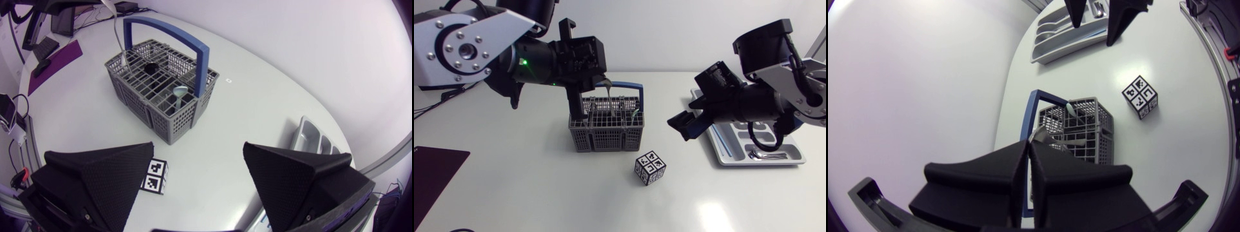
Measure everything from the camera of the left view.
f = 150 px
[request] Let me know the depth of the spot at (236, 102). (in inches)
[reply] 16.5 in
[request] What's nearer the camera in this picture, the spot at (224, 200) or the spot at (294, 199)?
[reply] The spot at (294, 199)
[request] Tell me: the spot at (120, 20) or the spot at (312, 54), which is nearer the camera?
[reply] The spot at (312, 54)
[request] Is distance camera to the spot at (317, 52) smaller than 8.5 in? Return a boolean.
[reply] False
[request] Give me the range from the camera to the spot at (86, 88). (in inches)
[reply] 14.2 in
